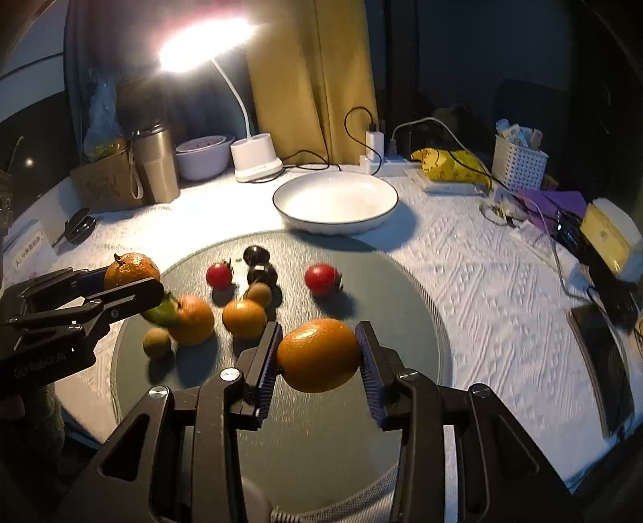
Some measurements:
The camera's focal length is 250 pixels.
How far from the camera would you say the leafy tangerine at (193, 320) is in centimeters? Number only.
17.1

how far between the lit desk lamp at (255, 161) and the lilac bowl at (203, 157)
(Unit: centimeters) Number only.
11.4

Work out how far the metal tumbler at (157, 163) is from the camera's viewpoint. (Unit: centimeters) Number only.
36.1

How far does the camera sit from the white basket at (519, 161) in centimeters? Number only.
32.3

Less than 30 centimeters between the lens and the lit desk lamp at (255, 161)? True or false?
false

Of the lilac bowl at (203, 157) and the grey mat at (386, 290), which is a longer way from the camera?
lilac bowl

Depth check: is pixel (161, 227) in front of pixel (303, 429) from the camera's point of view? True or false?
false

